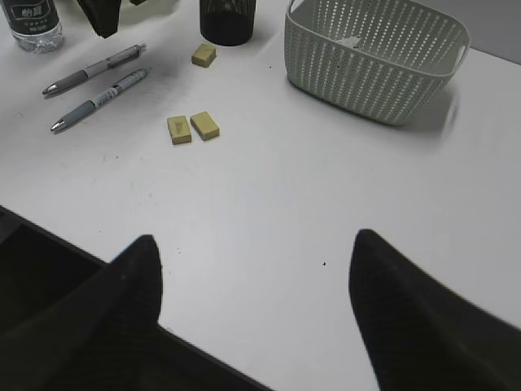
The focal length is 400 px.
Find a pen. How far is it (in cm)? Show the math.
Position in the image: (131, 53)
Edge pixels: (43, 93), (145, 47)
Apparent size = √((145 − 43)² + (93 − 47)²) = 112 px
Actual size ≈ 14.5 cm
Depth = focal length × actual size / apparent size = 400 × 14.5 / 112 = 51.8 cm
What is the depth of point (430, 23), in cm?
52.3
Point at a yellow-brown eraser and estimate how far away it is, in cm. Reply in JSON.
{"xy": [207, 128], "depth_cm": 45.3}
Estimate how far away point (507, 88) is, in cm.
57.8
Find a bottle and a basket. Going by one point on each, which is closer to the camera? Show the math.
Bottle: at (33, 19), depth ≈ 48.0 cm
Basket: at (377, 59), depth ≈ 42.9 cm
Comparison: 42.9 < 48.0
Closer: basket
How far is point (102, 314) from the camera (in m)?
0.078
